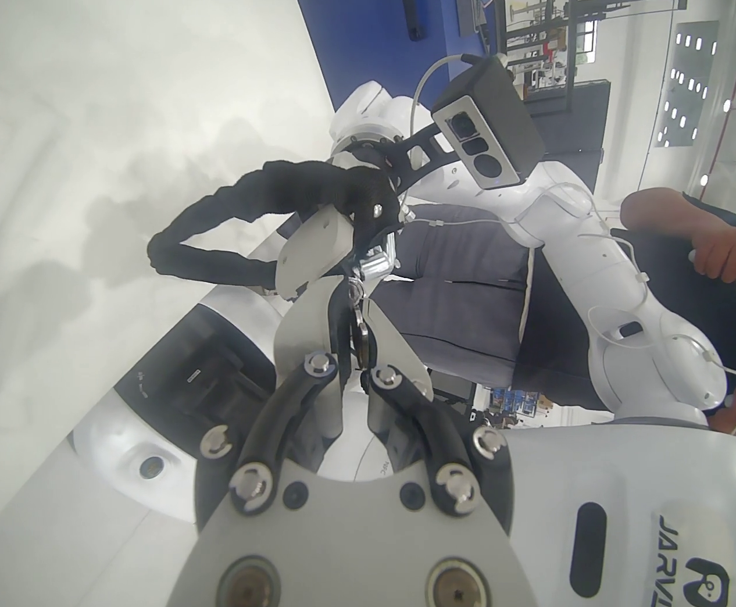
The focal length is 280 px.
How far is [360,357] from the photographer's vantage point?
4.57 inches

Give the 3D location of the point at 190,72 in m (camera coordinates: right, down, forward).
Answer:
(-0.216, -0.282, 0.311)

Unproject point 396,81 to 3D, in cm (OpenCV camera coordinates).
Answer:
(6.5, -49.7, 60.4)

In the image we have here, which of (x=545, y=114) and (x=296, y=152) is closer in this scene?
(x=296, y=152)

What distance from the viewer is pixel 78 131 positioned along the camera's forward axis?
23.2cm

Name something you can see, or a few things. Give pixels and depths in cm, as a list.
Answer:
- table [97, 97]: 23.9 cm
- key [357, 337]: 11.6 cm

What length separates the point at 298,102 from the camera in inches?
18.08

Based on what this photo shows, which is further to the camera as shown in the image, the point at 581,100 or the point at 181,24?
the point at 581,100

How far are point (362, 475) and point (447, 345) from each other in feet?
1.248

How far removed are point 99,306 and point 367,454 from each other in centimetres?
37.4

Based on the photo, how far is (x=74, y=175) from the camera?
23.6 centimetres

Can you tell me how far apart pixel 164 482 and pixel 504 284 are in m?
0.906

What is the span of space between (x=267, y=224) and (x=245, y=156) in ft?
0.332

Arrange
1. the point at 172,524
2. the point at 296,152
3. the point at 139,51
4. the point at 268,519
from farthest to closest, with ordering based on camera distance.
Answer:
the point at 172,524 > the point at 296,152 > the point at 139,51 > the point at 268,519

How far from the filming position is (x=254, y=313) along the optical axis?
808 mm

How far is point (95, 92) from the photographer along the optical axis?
0.238 m

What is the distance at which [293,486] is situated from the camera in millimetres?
60

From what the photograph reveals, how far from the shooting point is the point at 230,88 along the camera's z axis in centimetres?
35.7
